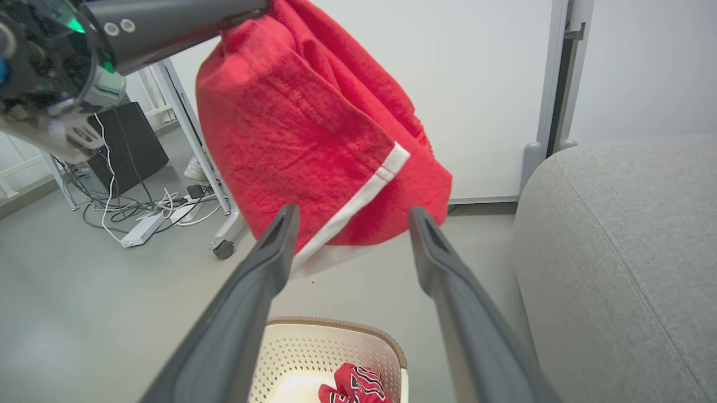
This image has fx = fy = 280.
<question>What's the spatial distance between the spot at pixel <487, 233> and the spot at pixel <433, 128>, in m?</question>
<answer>0.342 m</answer>
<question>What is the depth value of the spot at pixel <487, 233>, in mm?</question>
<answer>785 mm</answer>
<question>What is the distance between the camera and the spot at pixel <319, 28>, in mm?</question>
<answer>132 mm</answer>
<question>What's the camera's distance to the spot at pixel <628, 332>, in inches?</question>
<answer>8.3 in</answer>
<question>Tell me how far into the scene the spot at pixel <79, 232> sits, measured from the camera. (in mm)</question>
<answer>1322 mm</answer>
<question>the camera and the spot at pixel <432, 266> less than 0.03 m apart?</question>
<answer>no</answer>
